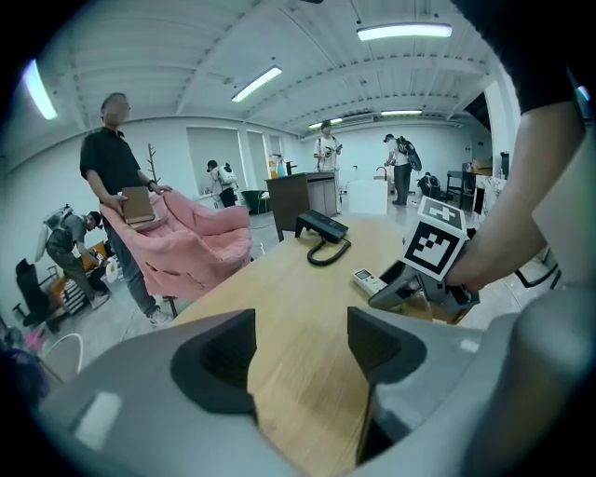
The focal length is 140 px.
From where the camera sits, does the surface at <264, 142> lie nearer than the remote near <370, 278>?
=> No
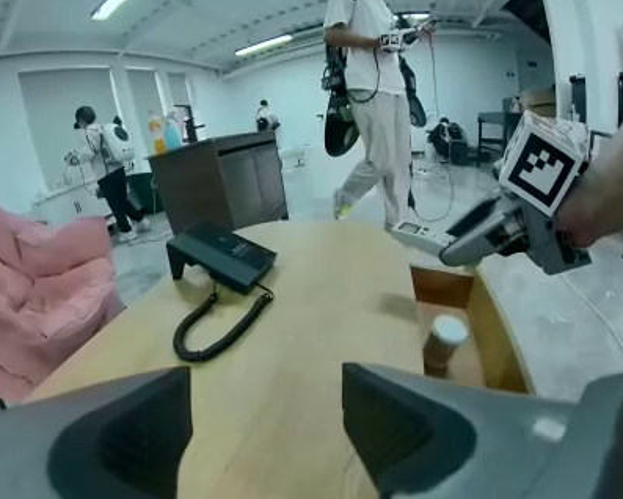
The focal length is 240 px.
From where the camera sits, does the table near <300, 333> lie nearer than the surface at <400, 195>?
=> Yes
